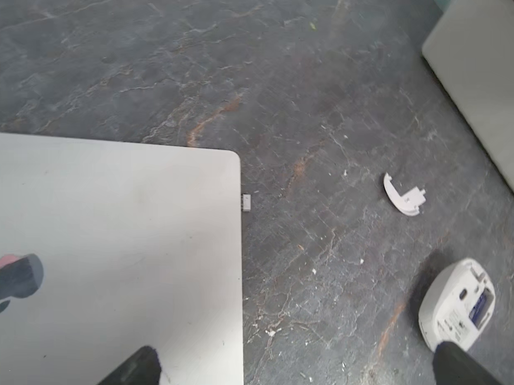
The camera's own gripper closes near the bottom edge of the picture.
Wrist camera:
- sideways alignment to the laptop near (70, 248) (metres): 0.173 to the left
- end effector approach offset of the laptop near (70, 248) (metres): 0.113
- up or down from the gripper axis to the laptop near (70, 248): down
